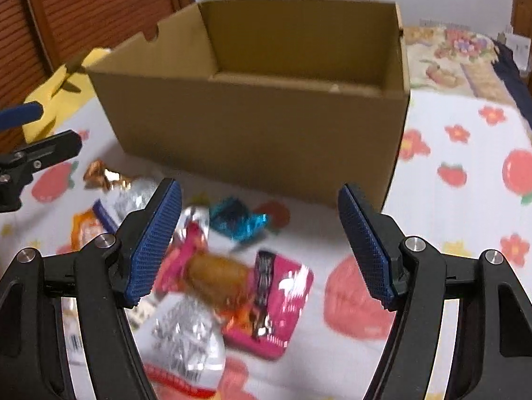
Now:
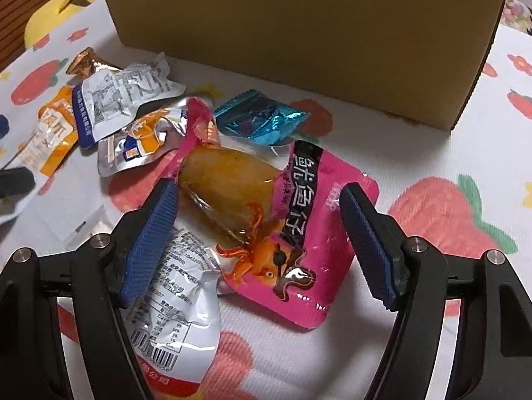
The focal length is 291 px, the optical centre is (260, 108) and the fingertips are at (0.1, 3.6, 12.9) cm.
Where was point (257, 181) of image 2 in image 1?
[237, 272]
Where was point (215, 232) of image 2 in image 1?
[212, 303]
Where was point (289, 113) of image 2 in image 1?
[258, 219]
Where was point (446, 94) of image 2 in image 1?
[368, 194]
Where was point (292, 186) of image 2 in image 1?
[258, 275]
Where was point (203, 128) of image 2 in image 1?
[198, 239]
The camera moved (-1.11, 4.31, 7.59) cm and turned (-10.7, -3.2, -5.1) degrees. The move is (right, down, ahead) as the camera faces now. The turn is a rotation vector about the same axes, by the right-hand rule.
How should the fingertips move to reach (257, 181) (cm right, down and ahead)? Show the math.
Same point in image 1: (237, 272)
Lens distortion: too large to triangulate
Estimated depth ~ 11.3 cm
Right of the camera = (x - centre x) * depth / focal length = (257 - 260) * 11.3 / 291 = -0.1 cm
Down from the camera = (y - centre y) * depth / focal length = (181 - 108) * 11.3 / 291 = 2.8 cm
From the fingertips = (right, down, depth) - fingertips = (-0.1, 2.8, 11.3) - (0.1, 3.6, 12.9) = (-0.2, -0.8, -1.6) cm
If I closed now, would that point be between the fingertips? maybe
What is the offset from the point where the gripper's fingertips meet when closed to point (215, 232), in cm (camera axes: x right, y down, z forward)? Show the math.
Same point in image 1: (212, 303)
Lens distortion: too large to triangulate
Estimated depth ~ 11.5 cm
Right of the camera ~ -1.9 cm
Down from the camera ~ 5.3 cm
From the fingertips = (right, down, depth) - fingertips = (-1.9, 5.3, 11.5) - (0.1, 3.6, 12.9) = (-2.0, 1.7, -1.4) cm
If I closed now, would that point be between the fingertips? maybe
